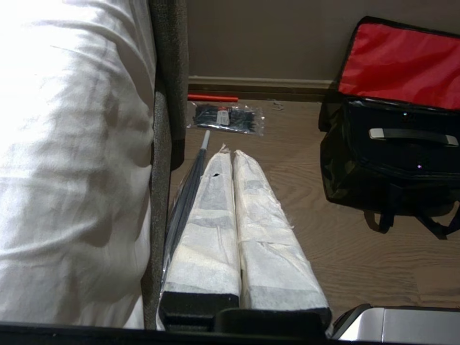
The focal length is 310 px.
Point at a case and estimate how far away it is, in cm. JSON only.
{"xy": [412, 154], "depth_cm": 68.7}
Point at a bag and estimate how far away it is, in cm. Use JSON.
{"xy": [355, 182], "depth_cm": 71.0}
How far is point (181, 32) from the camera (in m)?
0.50
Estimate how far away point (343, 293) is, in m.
0.69
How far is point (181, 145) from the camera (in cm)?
86.7
